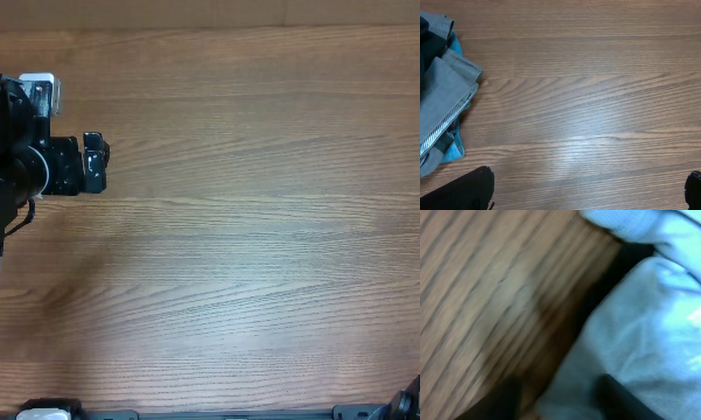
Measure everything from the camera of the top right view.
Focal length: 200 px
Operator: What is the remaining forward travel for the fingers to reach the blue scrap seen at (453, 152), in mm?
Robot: Close to 172 mm.
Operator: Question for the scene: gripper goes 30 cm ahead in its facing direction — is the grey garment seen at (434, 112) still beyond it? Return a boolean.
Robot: false
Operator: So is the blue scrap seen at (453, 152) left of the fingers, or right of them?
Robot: Left, as far as I can tell.
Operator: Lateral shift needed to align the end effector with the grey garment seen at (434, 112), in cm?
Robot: For the grey garment seen at (434, 112): 21.1 cm left.
